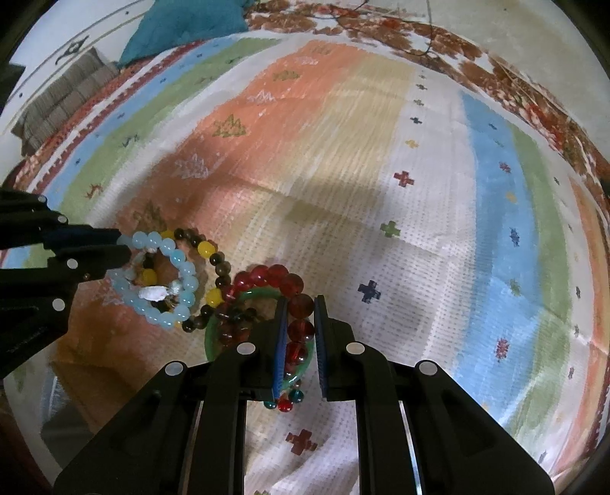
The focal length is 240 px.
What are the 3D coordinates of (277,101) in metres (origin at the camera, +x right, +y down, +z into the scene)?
(-0.033, -0.179, 0.243)

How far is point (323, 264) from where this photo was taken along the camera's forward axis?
163 mm

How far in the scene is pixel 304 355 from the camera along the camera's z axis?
0.389 feet

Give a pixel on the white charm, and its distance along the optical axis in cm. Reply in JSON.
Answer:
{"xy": [154, 292], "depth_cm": 12.8}

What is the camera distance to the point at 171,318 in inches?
5.11

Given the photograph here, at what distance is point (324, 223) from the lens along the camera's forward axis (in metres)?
0.177

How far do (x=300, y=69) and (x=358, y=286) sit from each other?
324 millimetres

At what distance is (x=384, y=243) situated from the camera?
6.66 inches

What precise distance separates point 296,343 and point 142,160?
0.822ft

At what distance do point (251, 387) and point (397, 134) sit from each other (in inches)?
10.27

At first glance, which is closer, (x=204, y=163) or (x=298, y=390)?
(x=298, y=390)

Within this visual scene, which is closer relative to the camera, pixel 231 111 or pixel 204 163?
pixel 204 163

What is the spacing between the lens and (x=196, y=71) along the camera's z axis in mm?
303

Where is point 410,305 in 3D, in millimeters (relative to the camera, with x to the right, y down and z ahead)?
(74, 40, 150)

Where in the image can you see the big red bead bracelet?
(274,276)

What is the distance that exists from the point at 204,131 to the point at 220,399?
0.257m

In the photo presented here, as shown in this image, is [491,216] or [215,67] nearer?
[491,216]

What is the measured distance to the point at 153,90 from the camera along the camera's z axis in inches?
11.40

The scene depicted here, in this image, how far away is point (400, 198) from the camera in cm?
18.7
